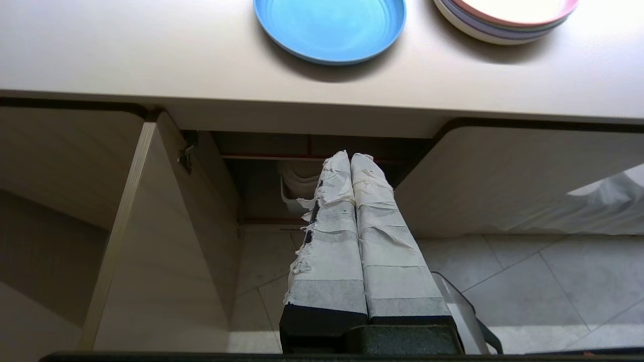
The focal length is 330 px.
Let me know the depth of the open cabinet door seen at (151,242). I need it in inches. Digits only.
16.6

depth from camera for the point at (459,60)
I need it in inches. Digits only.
17.2

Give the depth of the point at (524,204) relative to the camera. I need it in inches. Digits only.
33.1

